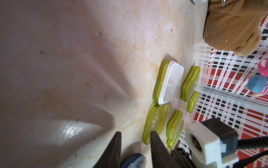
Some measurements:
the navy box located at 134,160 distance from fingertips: 7.0 centimeters
